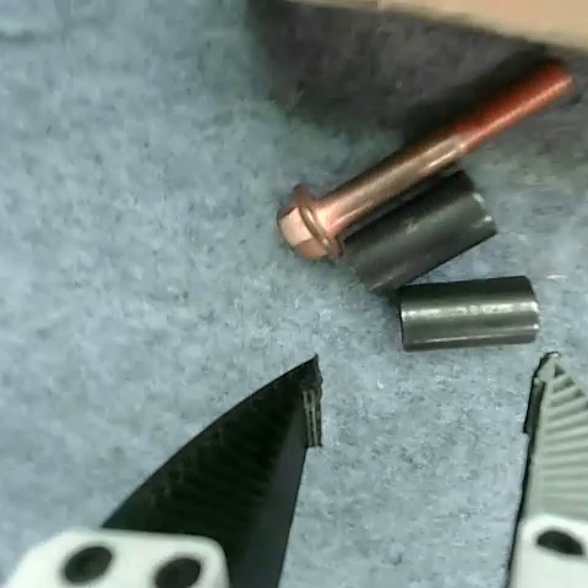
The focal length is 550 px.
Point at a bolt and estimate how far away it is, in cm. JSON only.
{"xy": [429, 158], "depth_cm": 12.9}
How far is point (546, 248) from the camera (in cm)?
14.6
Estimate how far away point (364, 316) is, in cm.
15.6
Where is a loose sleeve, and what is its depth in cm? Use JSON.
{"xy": [467, 312], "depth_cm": 14.1}
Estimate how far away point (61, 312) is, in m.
0.159
